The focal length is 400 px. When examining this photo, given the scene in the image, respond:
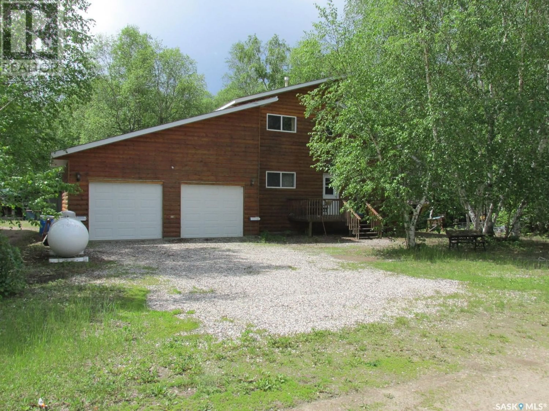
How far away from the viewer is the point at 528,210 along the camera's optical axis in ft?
44.9

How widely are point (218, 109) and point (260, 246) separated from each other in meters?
6.23

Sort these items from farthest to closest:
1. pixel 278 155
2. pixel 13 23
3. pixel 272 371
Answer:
pixel 278 155, pixel 13 23, pixel 272 371

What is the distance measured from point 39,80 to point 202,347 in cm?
1202

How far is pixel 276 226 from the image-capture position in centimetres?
1706

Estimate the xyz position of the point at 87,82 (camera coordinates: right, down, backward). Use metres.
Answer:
(-6.30, -4.14, -13.55)

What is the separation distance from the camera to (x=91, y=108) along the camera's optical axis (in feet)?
96.8

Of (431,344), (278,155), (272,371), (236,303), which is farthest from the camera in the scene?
(278,155)

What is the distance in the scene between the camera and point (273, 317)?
543 centimetres

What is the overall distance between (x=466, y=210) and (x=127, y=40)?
28165mm

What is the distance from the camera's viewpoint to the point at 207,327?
4898 millimetres

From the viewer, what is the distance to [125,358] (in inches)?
153

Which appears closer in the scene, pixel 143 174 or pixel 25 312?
pixel 25 312

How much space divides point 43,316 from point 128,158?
31.6ft

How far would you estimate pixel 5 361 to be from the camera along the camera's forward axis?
371 cm

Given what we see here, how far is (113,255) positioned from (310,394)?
884 centimetres

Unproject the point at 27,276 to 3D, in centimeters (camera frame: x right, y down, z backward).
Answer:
(-474, 136, -774)

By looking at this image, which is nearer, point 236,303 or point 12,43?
point 236,303

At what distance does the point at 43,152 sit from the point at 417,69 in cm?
1153

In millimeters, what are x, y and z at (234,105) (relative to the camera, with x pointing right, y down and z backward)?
(-1674, -4258, -17078)

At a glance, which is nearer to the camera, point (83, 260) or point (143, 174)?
point (83, 260)

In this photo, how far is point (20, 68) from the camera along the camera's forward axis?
12.6 metres

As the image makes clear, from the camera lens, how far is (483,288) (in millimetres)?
7320
